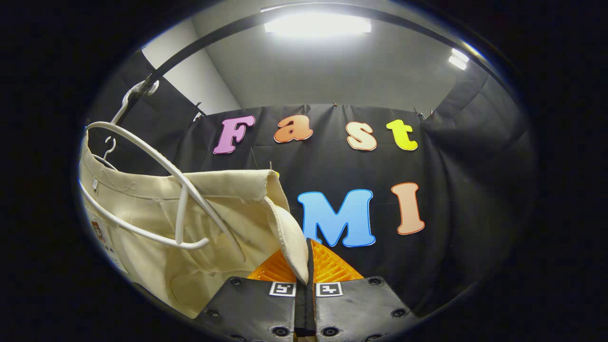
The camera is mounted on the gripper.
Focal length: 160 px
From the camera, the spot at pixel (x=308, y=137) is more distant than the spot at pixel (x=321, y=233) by 9.2 inches.
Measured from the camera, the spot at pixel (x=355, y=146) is 29.9 inches away.
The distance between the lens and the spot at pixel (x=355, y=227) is 22.6 inches.
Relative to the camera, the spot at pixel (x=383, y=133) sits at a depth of 31.1 inches.
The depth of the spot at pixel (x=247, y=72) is 72.5 inches.
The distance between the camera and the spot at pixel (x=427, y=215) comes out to 20.8 inches.
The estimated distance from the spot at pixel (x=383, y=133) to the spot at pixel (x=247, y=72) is 94.5 inches.
